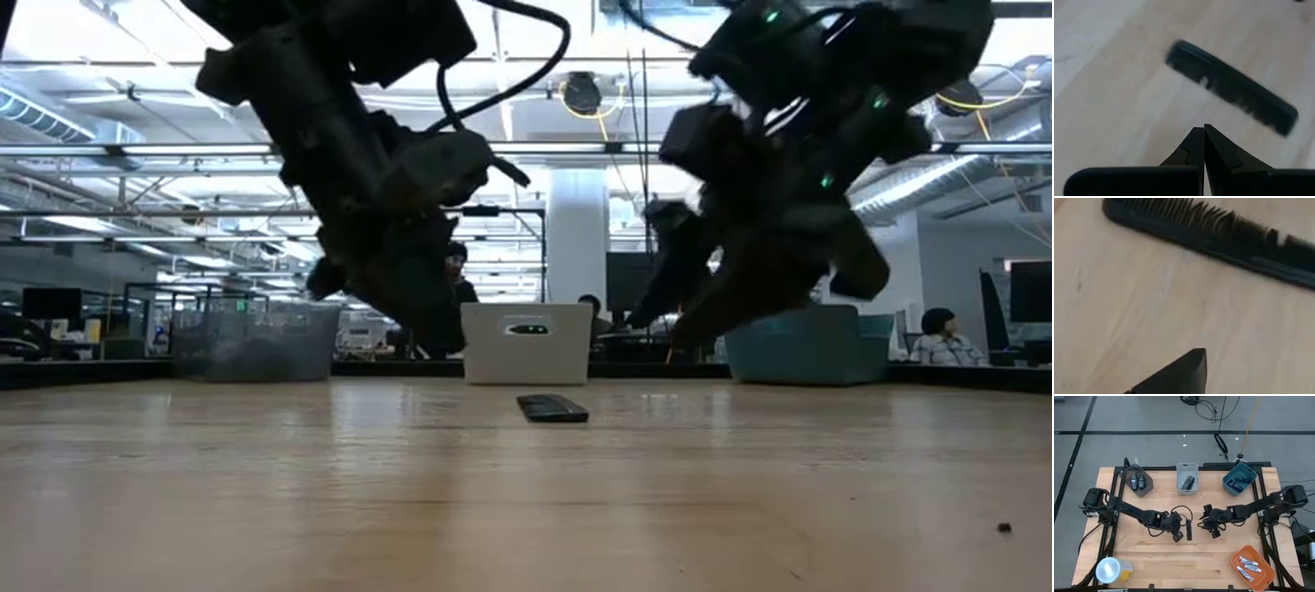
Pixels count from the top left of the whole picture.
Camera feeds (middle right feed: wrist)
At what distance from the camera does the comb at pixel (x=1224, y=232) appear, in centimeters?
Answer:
17.8 cm.
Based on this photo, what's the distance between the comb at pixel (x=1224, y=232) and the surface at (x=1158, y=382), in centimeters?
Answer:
11.5 cm.
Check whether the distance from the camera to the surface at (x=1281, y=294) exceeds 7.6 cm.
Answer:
Yes.
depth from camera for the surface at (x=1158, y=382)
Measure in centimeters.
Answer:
8.0 cm.
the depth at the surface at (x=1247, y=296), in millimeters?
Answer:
167 mm.
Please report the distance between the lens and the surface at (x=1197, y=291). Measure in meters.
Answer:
0.164 m.
